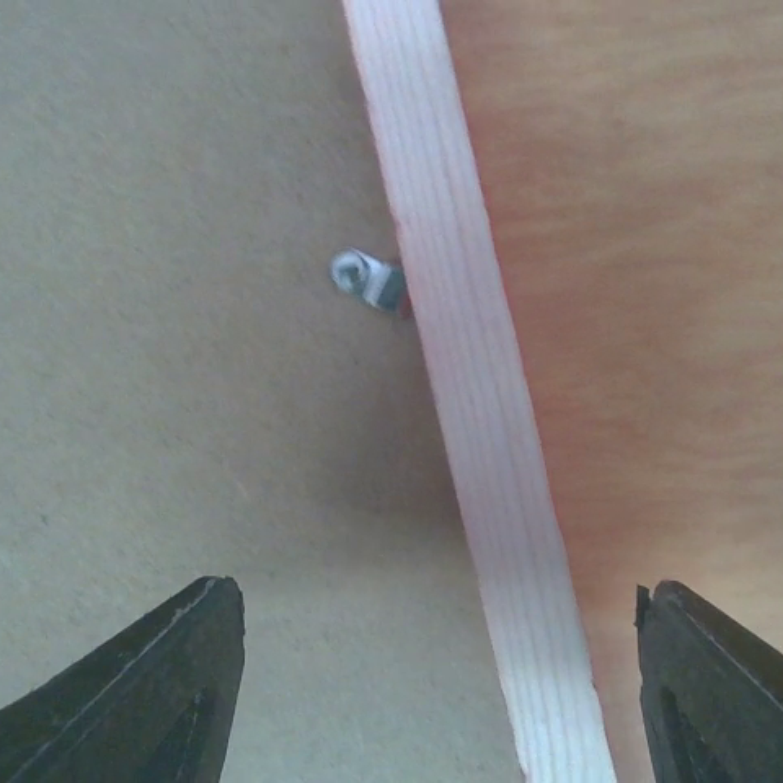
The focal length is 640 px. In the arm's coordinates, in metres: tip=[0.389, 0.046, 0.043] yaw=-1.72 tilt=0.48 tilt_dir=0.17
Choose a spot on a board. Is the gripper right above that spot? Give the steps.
Board: pixel (132, 328)
Where the gripper would land: (462, 569)
Error right in the image: about -0.066 m
Error up in the image: about 0.045 m
Image right, in the arm's axes = (cos(yaw), sin(yaw)) = (cos(-1.72), sin(-1.72)) = (-0.149, -0.989)
Image up, in the arm's axes = (-sin(yaw), cos(yaw)) = (0.989, -0.149)
Move = error right * image right + error up * image up = -0.066 * (-0.149, -0.989) + 0.045 * (0.989, -0.149) = (0.054, 0.059) m
Target = tip + move = (0.389, 0.046) + (0.054, 0.059) = (0.443, 0.105) m
Length of the move = sqrt(0.054^2 + 0.059^2) = 0.080 m
Lined up (within 0.02 m)? 0.080 >= 0.02, so no
